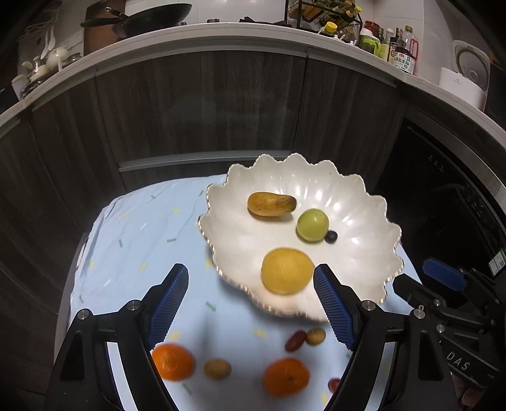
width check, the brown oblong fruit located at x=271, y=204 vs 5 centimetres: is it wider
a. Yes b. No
b. No
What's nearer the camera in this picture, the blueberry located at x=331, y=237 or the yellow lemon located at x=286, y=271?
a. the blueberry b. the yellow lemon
b. the yellow lemon
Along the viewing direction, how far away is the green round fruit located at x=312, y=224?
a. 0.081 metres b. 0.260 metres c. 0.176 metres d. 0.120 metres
b. 0.260 metres
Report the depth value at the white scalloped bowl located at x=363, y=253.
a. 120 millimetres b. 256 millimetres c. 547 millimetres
b. 256 millimetres
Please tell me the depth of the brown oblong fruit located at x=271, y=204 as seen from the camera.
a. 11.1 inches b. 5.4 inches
a. 11.1 inches
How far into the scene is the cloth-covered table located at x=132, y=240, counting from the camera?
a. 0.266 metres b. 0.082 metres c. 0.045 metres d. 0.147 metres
a. 0.266 metres
